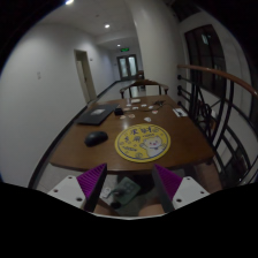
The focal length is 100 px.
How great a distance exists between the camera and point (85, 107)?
10.236 feet

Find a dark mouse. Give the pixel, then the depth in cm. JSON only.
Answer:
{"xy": [96, 138], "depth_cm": 41.3}

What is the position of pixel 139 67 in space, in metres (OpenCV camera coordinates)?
(0.742, -4.242, 6.034)

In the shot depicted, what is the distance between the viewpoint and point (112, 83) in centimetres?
608.7

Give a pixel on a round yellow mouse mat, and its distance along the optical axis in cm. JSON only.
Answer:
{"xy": [141, 143], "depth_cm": 38.1}

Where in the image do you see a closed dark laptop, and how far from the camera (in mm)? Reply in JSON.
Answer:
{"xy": [94, 115], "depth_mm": 647}

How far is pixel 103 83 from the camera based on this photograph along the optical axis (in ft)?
14.953

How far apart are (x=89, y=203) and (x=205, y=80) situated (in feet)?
16.269

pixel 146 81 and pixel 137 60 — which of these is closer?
pixel 146 81

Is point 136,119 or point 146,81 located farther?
point 146,81

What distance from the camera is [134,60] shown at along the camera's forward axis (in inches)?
227.50

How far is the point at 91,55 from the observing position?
10.232 feet

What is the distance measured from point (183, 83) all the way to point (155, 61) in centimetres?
62.6

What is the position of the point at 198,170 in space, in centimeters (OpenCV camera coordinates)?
(73.2, 43.5, 80.3)

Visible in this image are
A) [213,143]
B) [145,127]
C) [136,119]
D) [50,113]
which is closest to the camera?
[145,127]

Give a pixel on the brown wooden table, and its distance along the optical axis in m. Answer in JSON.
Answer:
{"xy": [173, 125], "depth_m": 0.449}

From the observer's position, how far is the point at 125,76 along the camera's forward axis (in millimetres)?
6527

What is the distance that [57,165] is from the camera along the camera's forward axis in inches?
13.32

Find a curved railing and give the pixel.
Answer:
[226,104]

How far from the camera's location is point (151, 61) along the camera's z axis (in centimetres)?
141.0

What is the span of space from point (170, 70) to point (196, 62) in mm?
4459

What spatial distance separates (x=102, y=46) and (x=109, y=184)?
6038mm

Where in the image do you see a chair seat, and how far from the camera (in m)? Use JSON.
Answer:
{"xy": [129, 196], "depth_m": 0.836}
